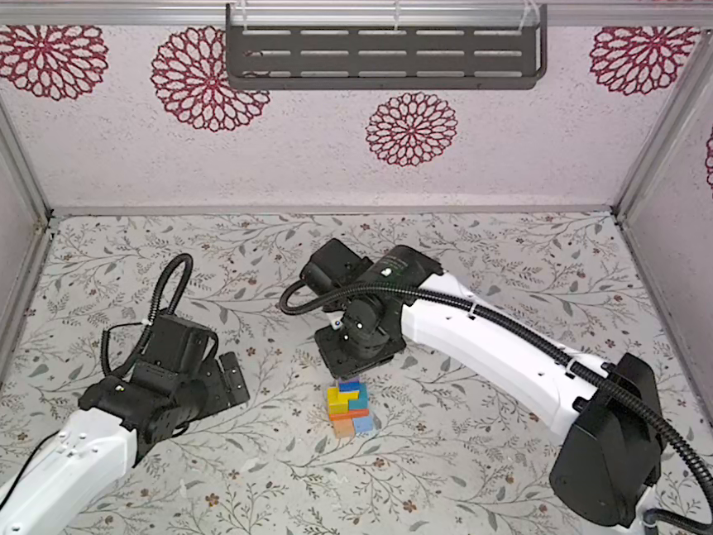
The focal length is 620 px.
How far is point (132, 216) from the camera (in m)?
1.234
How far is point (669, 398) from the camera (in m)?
0.981
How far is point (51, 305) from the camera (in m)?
1.090
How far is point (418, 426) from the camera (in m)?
0.950
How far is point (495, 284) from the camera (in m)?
1.130
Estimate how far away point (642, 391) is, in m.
0.501
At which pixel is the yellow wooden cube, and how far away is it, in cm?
(334, 393), 89.7 cm
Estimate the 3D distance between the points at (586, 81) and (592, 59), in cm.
4.4
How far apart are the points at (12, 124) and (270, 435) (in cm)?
72.0
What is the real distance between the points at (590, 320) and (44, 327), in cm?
94.8
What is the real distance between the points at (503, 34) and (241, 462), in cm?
78.6
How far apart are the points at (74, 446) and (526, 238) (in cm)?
94.2
